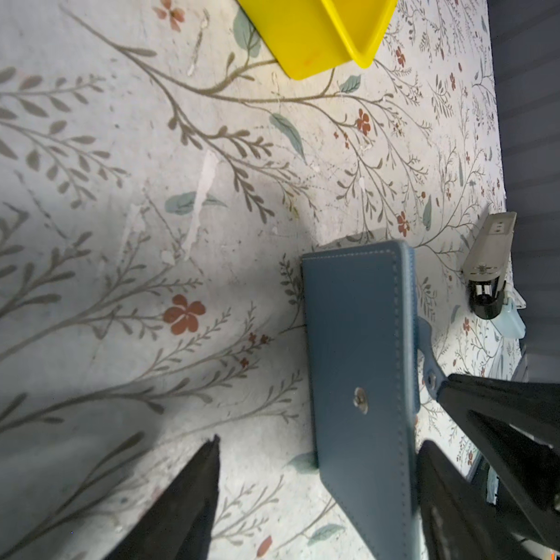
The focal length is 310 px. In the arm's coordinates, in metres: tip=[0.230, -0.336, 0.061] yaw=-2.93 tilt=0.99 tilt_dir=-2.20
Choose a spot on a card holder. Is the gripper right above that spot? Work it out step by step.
Card holder: at (357, 339)
Where the gripper would land: (231, 426)
Gap right in the picture: about 0.022 m
Gap up in the picture: about 0.032 m
Picture right, in the arm's axes = (cos(yaw), sin(yaw)) = (cos(-2.93), sin(-2.93)) = (-0.978, -0.210)
Picture up, in the arm's axes = (-sin(yaw), cos(yaw)) = (0.210, -0.978)
Move = gap right * picture right + gap up * picture up = 0.022 * (-0.978, -0.210) + 0.032 * (0.210, -0.978) = (-0.015, -0.036) m
Goal = tip + move = (0.230, -0.336) + (-0.015, -0.036) = (0.215, -0.372) m
Length of the move = sqrt((-0.015)^2 + (-0.036)^2) = 0.039 m
Lined up (within 0.02 m)? 0.039 >= 0.02, so no
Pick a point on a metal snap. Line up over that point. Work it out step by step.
Metal snap: at (361, 402)
Where the gripper would land: (231, 426)
Gap right in the picture: about 0.026 m
Gap up in the picture: about 0.010 m
Picture right, in the arm's axes = (cos(yaw), sin(yaw)) = (cos(-2.93), sin(-2.93)) = (-0.978, -0.210)
Picture up, in the arm's axes = (-sin(yaw), cos(yaw)) = (0.210, -0.978)
Move = gap right * picture right + gap up * picture up = 0.026 * (-0.978, -0.210) + 0.010 * (0.210, -0.978) = (-0.023, -0.015) m
Goal = tip + move = (0.230, -0.336) + (-0.023, -0.015) = (0.207, -0.351) m
Length of the move = sqrt((-0.023)^2 + (-0.015)^2) = 0.027 m
Lined up before moving (within 0.02 m)? 0.027 >= 0.02, so no
